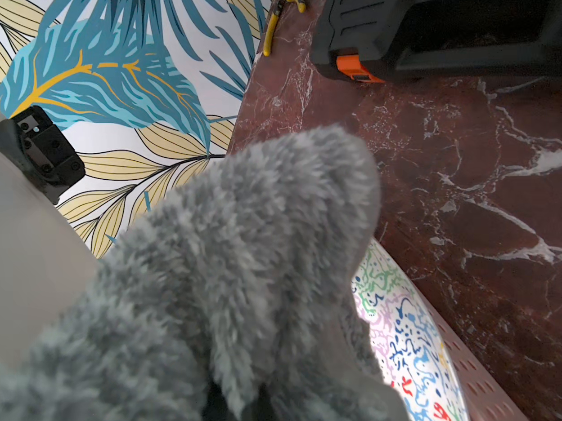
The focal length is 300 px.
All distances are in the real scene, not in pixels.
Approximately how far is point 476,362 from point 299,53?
0.475m

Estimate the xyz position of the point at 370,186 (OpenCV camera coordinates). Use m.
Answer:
(0.022, -0.006, 0.083)

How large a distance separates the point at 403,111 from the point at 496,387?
25.5 cm

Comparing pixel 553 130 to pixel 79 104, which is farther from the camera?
pixel 79 104

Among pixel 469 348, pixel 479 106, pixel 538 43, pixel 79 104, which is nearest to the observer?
pixel 538 43

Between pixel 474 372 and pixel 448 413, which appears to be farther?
pixel 474 372

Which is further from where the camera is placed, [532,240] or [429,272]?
[429,272]

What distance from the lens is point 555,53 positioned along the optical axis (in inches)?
8.75

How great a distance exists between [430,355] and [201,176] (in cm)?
20.4

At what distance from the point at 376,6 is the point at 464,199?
19.5 cm

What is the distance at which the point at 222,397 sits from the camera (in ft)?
0.257

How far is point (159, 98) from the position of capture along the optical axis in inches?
25.47

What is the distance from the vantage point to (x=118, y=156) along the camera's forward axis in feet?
2.088

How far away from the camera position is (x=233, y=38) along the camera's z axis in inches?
27.50

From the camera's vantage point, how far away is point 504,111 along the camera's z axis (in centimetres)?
29.5

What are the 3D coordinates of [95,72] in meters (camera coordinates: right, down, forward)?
(-0.375, -0.260, 0.562)

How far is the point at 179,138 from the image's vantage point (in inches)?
27.66

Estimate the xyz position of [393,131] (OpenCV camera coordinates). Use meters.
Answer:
(0.125, -0.085, 0.375)

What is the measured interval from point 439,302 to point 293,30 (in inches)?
19.03

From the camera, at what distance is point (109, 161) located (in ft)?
2.065

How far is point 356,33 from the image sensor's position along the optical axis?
333 mm

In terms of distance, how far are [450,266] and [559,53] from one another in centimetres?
16.5

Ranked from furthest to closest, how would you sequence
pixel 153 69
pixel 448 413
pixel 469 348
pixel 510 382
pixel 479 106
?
1. pixel 153 69
2. pixel 479 106
3. pixel 469 348
4. pixel 510 382
5. pixel 448 413
